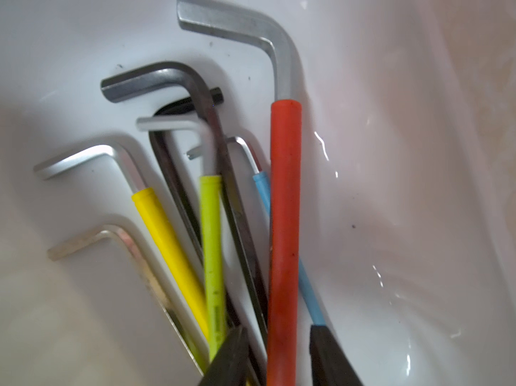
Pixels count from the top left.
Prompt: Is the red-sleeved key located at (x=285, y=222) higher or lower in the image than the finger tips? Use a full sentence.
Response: The red-sleeved key located at (x=285, y=222) is higher in the image.

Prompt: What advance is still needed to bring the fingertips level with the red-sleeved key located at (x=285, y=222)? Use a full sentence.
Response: The gripper's remaining advance to be level with the red-sleeved key located at (x=285, y=222) is 2.9 centimeters.

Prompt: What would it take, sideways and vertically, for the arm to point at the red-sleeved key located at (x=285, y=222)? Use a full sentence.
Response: Getting the TCP in line with the red-sleeved key located at (x=285, y=222) takes 0.4 centimeters to the right and 3.7 centimeters up.

